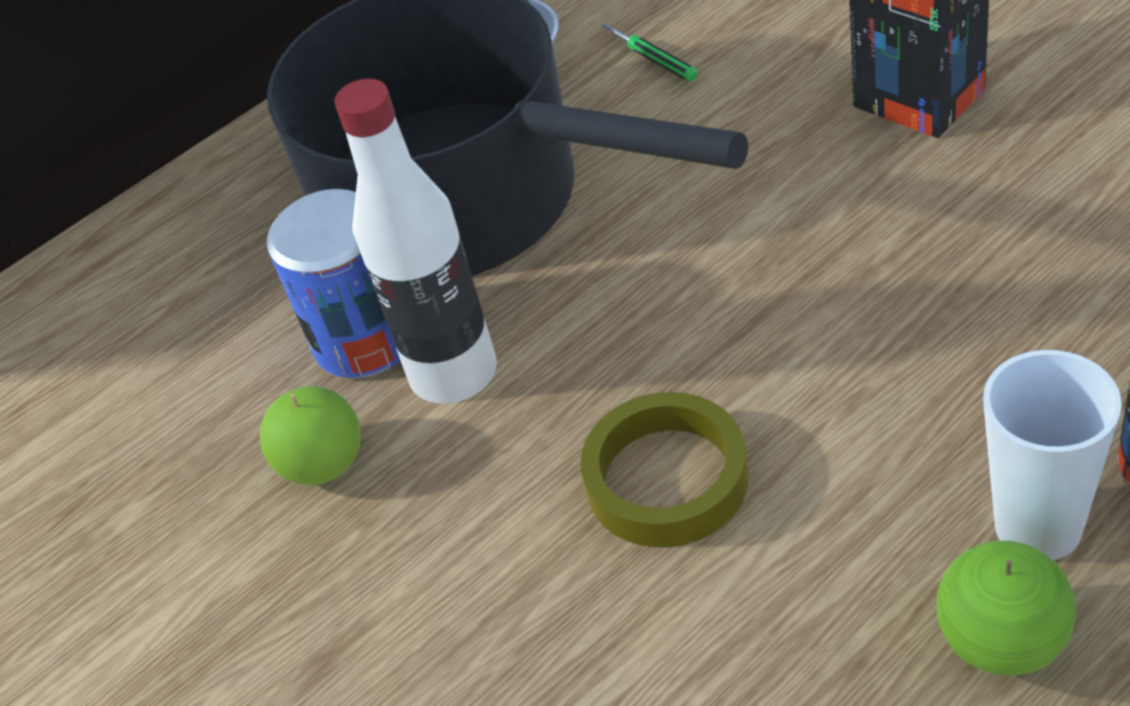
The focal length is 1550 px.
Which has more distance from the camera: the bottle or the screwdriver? The screwdriver
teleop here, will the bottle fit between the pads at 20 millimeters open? No
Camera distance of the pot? Roughly 1201 millimeters
